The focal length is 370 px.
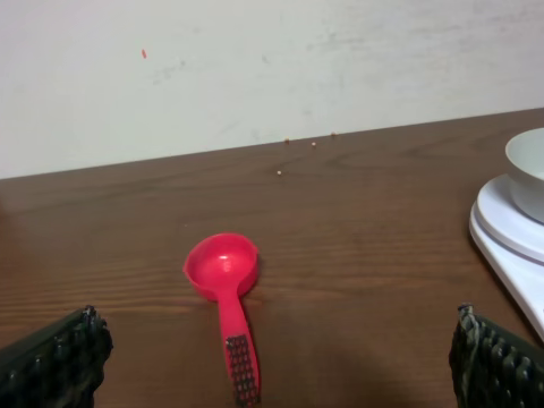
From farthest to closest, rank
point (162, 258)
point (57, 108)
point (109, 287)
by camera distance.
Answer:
1. point (57, 108)
2. point (162, 258)
3. point (109, 287)

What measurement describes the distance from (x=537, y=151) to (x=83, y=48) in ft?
1.95

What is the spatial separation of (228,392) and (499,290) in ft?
0.73

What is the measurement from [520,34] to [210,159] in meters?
0.50

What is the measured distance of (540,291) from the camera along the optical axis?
0.834 feet

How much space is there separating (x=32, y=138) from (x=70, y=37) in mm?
190

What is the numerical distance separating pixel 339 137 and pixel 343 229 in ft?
0.81

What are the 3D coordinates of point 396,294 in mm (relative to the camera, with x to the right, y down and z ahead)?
(103, 75, 303)

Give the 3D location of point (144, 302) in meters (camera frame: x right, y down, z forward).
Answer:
(-0.118, 0.091, 0.344)

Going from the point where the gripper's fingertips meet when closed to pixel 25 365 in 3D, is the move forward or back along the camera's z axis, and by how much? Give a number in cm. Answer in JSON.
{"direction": "back", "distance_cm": 2.5}

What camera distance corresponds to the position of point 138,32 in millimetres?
532

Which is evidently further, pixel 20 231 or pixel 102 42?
pixel 102 42

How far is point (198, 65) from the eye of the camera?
553mm

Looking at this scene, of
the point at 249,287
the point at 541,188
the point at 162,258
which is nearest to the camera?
the point at 541,188

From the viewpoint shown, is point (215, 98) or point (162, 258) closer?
point (162, 258)

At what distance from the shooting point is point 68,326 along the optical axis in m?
0.08

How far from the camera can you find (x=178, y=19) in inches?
20.53

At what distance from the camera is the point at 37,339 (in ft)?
0.25

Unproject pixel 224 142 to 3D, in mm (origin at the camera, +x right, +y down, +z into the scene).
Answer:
(-78, -103, 617)

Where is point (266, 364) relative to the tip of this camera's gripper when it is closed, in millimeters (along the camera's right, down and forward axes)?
(-6, 83, 173)

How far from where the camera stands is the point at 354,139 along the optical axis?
57.4 centimetres

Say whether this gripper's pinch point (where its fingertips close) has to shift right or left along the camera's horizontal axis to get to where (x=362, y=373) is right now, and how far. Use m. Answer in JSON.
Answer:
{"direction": "right", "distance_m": 0.060}

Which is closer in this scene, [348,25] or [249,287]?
[249,287]

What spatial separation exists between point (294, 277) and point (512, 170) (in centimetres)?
20.6

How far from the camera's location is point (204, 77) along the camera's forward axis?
22.16 inches

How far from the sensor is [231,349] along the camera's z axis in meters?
0.27

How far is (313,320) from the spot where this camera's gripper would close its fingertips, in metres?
0.21
